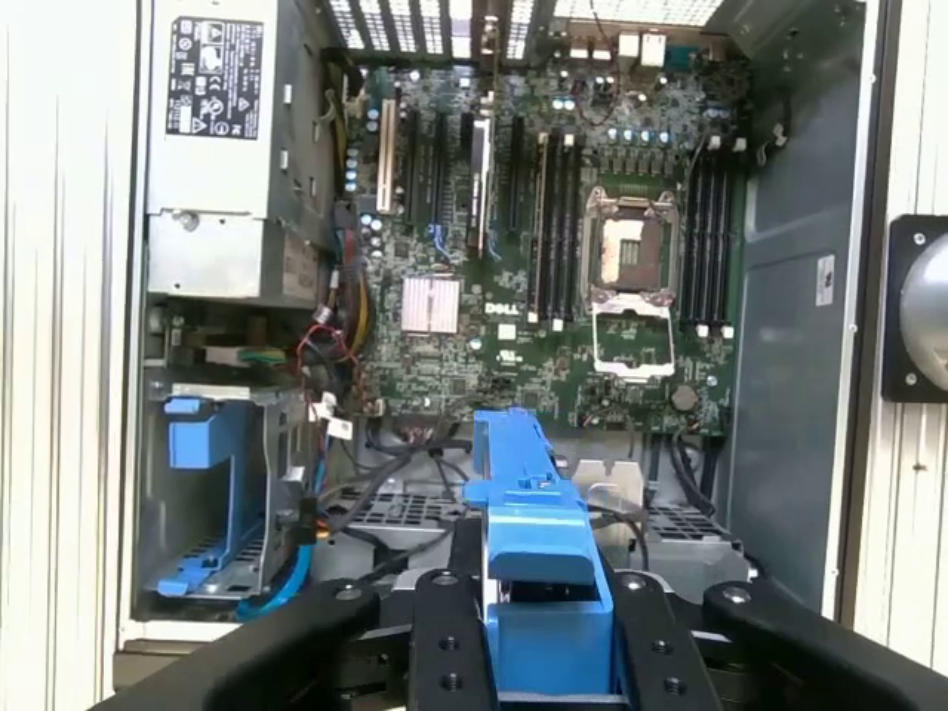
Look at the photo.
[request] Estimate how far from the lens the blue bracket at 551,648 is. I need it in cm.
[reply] 9.5 cm
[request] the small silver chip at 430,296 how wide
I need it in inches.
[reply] 1.7 in
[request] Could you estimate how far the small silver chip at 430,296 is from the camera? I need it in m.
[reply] 0.457 m
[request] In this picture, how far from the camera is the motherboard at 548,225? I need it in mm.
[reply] 461 mm
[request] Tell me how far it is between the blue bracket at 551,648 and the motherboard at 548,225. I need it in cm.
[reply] 39.9 cm
